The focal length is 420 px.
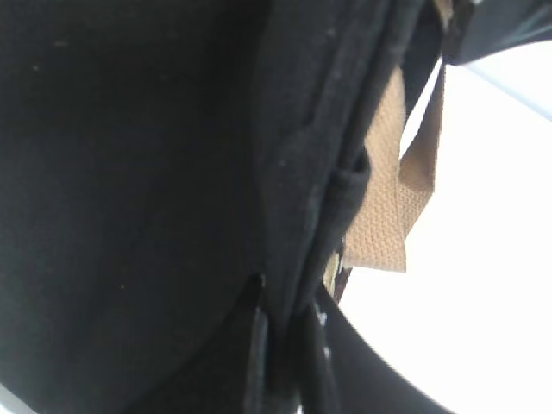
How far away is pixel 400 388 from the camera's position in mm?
68

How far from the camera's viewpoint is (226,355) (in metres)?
0.078

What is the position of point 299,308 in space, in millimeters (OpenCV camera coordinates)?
(5, 26, 96)

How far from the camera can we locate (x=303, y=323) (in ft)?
0.300

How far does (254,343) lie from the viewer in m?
0.082

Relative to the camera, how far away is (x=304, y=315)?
0.306 ft

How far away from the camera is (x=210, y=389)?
67 millimetres

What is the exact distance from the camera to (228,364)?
75 millimetres

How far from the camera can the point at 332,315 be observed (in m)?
0.093

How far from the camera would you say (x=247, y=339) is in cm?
8.4
